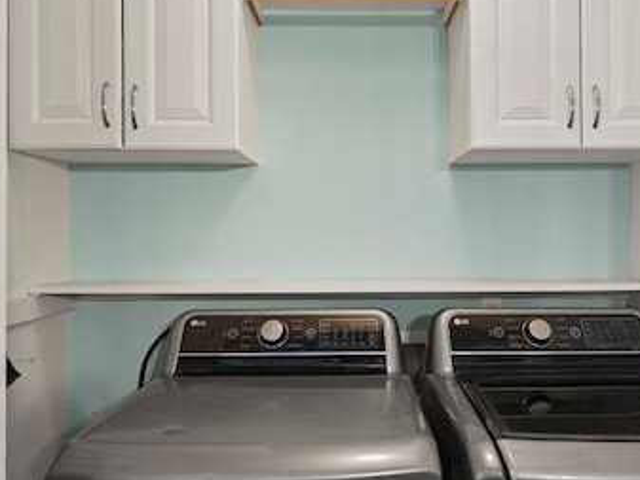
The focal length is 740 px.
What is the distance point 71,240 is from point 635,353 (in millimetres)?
1541

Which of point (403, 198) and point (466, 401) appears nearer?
point (466, 401)

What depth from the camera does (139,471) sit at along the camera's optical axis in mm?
1174

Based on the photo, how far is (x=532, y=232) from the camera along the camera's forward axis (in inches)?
82.4

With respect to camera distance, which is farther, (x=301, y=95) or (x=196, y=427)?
(x=301, y=95)

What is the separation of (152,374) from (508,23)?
1.30 meters

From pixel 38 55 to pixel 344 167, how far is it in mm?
817

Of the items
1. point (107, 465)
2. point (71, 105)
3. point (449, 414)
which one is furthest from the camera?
point (71, 105)

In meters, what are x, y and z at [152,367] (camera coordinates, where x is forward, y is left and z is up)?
(2.11, 0.47, -0.36)

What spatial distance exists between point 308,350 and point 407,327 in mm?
387

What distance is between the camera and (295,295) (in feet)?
6.02

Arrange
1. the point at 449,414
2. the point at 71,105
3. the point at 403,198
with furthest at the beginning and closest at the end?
the point at 403,198
the point at 71,105
the point at 449,414

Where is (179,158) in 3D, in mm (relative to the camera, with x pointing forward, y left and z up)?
(1949, 357, 206)

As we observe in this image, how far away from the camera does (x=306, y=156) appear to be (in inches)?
83.5

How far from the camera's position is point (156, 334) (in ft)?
6.95

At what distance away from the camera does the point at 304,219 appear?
2.11 m

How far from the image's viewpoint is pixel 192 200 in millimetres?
2123

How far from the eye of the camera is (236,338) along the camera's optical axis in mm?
1853

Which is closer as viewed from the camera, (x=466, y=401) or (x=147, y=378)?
(x=466, y=401)

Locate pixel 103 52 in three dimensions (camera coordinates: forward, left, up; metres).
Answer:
(1.78, 0.49, 0.43)

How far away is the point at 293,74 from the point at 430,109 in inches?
15.5

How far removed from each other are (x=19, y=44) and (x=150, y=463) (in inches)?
42.8

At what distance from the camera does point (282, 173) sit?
2118 mm
